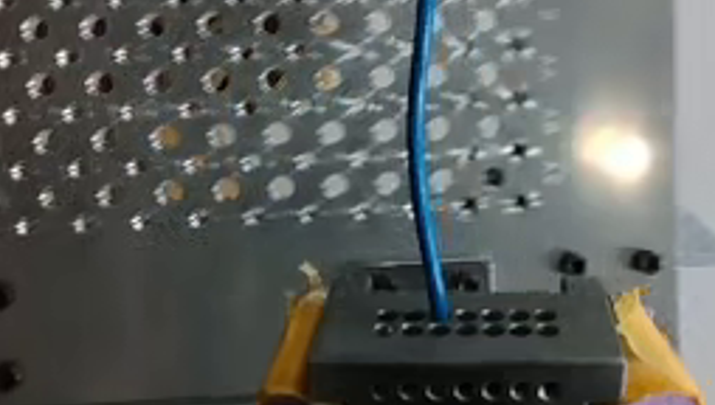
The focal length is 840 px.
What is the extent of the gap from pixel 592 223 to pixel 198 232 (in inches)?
5.84

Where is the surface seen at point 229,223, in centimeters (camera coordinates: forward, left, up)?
(32.0, 4.7, -0.8)

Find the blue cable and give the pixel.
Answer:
(420, 99)

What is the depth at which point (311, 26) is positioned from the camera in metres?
0.311

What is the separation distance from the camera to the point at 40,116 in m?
0.316

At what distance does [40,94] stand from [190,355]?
108mm

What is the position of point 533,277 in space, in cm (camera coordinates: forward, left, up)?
(32.2, -6.8, -2.9)

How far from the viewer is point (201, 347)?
32.5cm

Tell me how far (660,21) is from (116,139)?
20.5 centimetres

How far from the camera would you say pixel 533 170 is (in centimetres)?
31.7

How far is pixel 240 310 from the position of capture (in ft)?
1.061

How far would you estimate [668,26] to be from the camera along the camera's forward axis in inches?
12.22

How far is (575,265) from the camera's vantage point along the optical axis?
0.322 meters

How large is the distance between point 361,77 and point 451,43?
3.6 centimetres

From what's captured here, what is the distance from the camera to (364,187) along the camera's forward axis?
1.043ft
